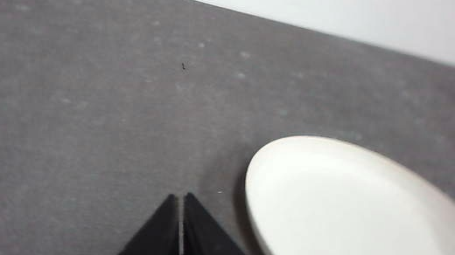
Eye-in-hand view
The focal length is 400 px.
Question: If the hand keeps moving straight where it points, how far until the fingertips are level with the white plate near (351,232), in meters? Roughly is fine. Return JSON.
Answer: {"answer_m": 0.15}

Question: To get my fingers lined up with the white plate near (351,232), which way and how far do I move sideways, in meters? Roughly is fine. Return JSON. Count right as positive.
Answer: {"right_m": 0.13}

